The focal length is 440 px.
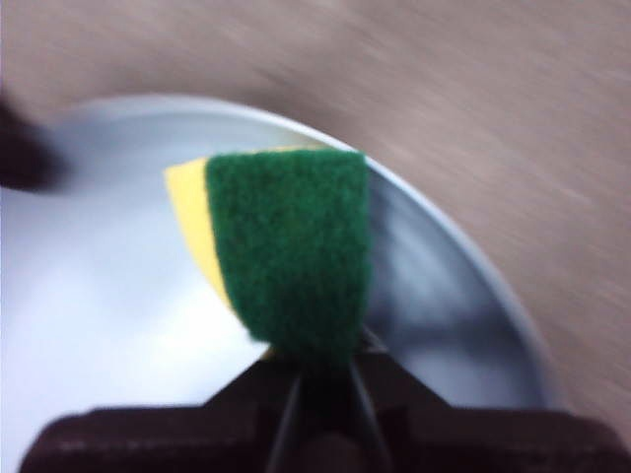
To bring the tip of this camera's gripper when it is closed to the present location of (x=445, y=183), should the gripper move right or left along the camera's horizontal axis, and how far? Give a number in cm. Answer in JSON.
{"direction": "right", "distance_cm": 8.7}

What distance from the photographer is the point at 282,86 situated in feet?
1.120

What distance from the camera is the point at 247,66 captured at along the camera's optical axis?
348mm

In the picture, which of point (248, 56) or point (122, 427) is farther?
point (248, 56)

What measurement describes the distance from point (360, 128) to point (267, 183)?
0.248 metres

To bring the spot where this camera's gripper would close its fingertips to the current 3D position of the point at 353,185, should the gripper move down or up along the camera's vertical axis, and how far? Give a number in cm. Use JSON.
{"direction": "up", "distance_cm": 3.7}

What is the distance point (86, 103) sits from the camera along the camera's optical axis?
0.321 meters

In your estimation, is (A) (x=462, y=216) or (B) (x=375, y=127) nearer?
(A) (x=462, y=216)

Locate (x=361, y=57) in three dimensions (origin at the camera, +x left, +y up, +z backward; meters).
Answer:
(-0.031, 0.144, -0.361)

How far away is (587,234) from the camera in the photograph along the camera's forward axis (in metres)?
0.309

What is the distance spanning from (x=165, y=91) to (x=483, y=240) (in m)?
0.253

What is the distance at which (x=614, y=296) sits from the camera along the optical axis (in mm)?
291

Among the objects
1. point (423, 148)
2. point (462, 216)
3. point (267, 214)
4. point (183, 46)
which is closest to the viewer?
point (267, 214)

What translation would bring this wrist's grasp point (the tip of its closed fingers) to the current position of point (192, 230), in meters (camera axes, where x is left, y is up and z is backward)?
(0.042, 0.028, -0.009)

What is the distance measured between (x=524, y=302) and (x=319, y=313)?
225mm

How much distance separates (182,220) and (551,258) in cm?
25.0

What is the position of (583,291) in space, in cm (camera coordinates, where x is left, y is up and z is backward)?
(-16.9, -3.6, -29.0)

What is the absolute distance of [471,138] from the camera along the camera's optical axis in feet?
1.102

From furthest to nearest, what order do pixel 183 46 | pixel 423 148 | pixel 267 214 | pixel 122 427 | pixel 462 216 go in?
pixel 183 46 > pixel 423 148 > pixel 462 216 > pixel 267 214 > pixel 122 427

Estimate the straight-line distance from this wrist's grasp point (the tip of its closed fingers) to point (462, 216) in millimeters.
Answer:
200

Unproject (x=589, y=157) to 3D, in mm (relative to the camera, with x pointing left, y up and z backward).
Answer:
(-201, 59, -337)

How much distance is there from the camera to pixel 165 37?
0.354 metres

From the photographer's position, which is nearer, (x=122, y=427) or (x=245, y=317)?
(x=122, y=427)

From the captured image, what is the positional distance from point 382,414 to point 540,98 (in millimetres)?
359

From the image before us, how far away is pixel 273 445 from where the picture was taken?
0.068 metres

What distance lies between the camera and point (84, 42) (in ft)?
1.132
